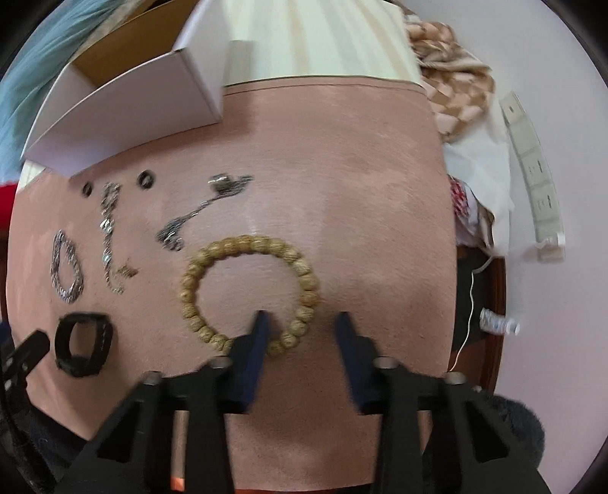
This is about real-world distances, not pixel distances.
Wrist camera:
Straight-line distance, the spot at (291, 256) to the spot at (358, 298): two inches.
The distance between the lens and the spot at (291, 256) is five inches.
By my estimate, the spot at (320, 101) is five inches from the camera.
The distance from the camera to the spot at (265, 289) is five inches.
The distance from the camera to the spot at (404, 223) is five inches.
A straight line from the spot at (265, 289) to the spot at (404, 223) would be four inches long.
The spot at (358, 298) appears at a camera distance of five inches.
